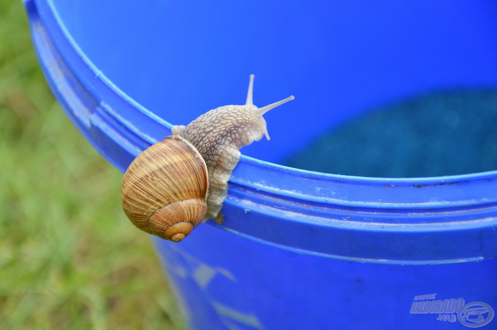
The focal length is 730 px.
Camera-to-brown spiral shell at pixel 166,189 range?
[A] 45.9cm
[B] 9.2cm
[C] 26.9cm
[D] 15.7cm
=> C
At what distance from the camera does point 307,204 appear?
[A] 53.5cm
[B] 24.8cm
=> B
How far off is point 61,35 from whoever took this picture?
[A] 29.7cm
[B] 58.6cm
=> A
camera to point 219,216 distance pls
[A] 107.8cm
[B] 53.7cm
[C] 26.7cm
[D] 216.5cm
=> C
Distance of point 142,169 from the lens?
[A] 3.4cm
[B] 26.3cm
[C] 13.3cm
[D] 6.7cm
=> B
